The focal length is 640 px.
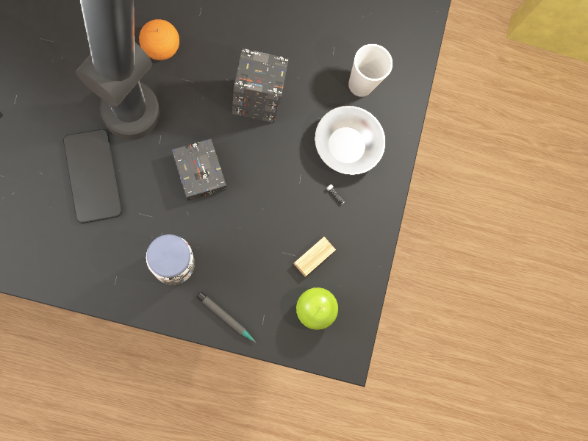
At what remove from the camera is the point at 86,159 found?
1081 millimetres

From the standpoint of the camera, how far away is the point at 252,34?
1.167 meters

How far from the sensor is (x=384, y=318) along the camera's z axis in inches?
74.18

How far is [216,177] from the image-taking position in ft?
3.532

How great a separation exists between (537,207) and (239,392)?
42.54 inches

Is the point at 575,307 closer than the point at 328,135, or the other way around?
the point at 328,135

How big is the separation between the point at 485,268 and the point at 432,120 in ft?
1.609

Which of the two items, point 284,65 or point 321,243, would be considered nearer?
point 284,65

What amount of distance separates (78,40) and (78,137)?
0.182 meters

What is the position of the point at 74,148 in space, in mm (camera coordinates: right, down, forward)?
(-373, -123, 1082)

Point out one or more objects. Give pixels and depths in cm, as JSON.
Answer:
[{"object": "jar", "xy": [170, 259], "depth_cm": 96.3}, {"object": "phone", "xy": [92, 176], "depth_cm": 107.7}, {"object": "cup", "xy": [370, 67], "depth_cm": 114.7}, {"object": "bowl", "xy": [350, 140], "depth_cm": 114.8}]

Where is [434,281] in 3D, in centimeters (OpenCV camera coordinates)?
(42.3, 18.3, 192.3)

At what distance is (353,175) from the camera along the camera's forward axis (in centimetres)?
114.0

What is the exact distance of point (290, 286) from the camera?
1.090 m

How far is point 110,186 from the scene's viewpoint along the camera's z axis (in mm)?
1077

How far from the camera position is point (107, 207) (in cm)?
107.0

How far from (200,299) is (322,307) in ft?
0.670

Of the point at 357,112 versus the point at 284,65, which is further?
the point at 357,112
